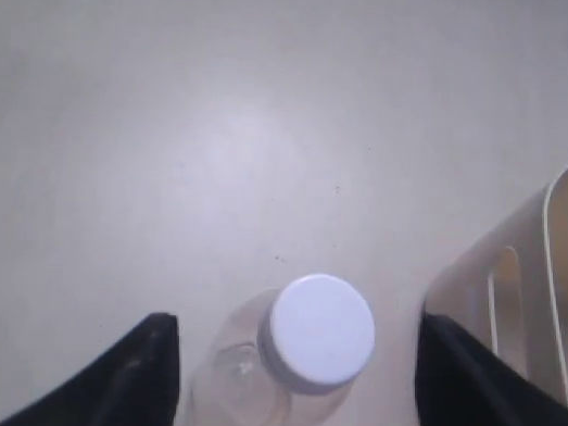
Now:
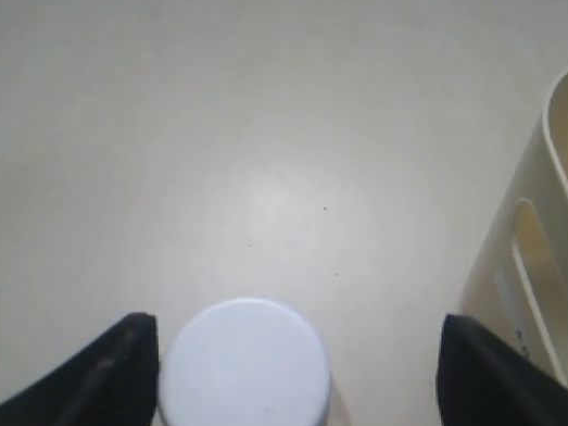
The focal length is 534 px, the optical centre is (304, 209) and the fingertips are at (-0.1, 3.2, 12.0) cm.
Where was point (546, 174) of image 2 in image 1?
[535, 236]
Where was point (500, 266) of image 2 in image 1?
[473, 284]
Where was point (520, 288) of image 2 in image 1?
[486, 303]
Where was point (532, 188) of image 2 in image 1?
[520, 242]
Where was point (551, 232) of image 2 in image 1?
[525, 279]
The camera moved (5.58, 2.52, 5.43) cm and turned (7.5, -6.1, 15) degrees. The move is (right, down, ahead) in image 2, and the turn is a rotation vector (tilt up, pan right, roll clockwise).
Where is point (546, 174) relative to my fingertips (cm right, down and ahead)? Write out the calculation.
Match in image 1: (535, 236)
Lens distortion: small
Corrected for the turn = (535, 236) rotated by (-7.5, 6.1, -15) degrees = (616, 237)
Shift in x = 616 - 546 = 70 px
Pixels from centre = 616 - 304 = 312 px
Depth = (focal length × move right - pixels from centre × move ahead) / shift = (534 × 5.58 - 312 × 5.43) / 70 = (2979.72 - 1694.16) / 70 = 1285.56 / 70 = 18.4 cm
Right of the camera = (x - centre x) × depth / focal length = (546 - 304) × 18.4 / 534 = 8.3 cm
Down from the camera = (y - centre y) × depth / focal length = (174 - 209) × 18.4 / 534 = -1.2 cm
From the fingertips = (right, down, depth) - fingertips = (8.3, -1.2, 18.4) - (-0.1, 3.2, 12.0) = (8.4, -4.4, 6.4) cm
Between the fingers? no
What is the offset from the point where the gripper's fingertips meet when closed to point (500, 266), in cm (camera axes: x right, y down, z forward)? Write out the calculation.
Match in image 1: (473, 284)
Lens distortion: small
Corrected for the turn = (473, 284) rotated by (-7.5, 6.1, -15) degrees = (566, 303)
Shift in x = 566 - 500 = 66 px
Pixels from centre = 566 - 304 = 262 px
Depth = (focal length × move right - pixels from centre × move ahead) / shift = (534 × 5.58 - 262 × 5.43) / 66 = (2979.72 - 1422.66) / 66 = 1557.06 / 66 = 23.6 cm
Right of the camera = (x - centre x) × depth / focal length = (500 - 304) × 23.6 / 534 = 8.7 cm
Down from the camera = (y - centre y) × depth / focal length = (266 - 209) × 23.6 / 534 = 2.5 cm
From the fingertips = (right, down, depth) - fingertips = (8.7, 2.5, 23.6) - (-0.1, 3.2, 12.0) = (8.8, -0.7, 11.6) cm
Between the fingers? no
